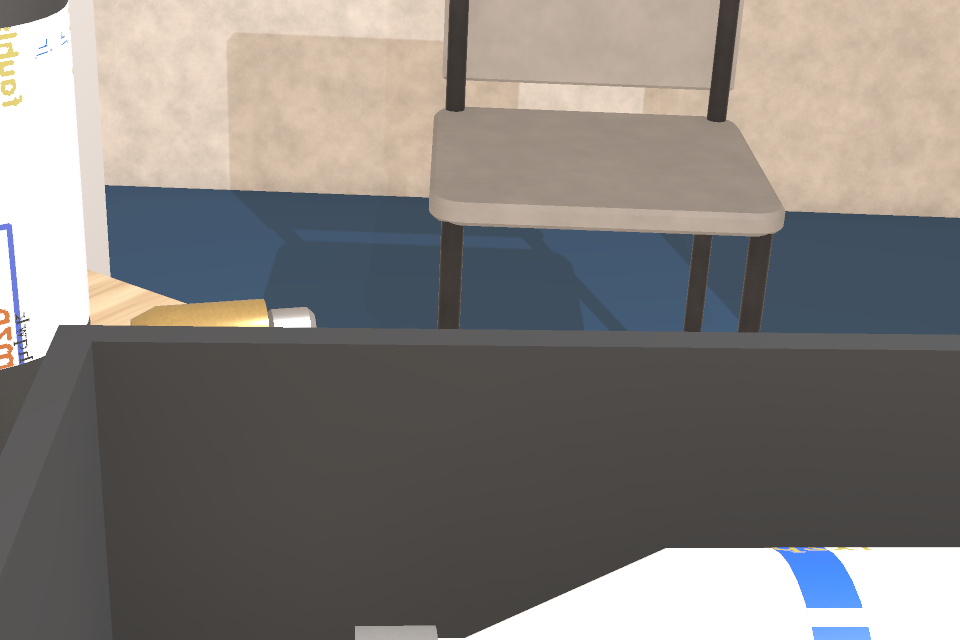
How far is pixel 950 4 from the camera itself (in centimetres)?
300.3

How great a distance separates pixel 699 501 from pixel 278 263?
255.0 cm

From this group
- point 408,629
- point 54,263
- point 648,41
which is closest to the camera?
point 408,629

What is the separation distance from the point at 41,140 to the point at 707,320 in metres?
2.38

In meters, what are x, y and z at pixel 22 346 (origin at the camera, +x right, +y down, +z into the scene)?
(-0.101, 0.006, 0.330)

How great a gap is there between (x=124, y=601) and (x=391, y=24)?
280.5 centimetres

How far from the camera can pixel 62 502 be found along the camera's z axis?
234mm

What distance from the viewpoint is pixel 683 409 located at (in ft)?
0.89

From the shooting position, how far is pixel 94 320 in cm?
44.8

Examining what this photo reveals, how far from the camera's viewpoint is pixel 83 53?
1.27 meters

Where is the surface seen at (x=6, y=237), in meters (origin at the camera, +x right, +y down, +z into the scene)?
(-0.101, -0.018, 0.318)

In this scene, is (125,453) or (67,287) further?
(67,287)

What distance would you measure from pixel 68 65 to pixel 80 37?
3.235ft

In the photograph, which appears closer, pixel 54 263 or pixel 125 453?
pixel 125 453

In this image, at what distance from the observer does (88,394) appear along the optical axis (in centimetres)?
25.6

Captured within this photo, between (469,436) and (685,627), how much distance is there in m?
0.06

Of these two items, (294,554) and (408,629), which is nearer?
(408,629)

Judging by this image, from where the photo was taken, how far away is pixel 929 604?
8.98 inches

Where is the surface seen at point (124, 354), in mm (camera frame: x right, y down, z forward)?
(-62, 6, 260)

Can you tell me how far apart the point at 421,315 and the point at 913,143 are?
3.915 feet

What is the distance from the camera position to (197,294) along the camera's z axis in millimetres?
2645

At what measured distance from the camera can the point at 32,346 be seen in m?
0.33

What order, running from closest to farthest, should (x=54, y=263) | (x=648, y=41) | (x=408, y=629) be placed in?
(x=408, y=629) → (x=54, y=263) → (x=648, y=41)
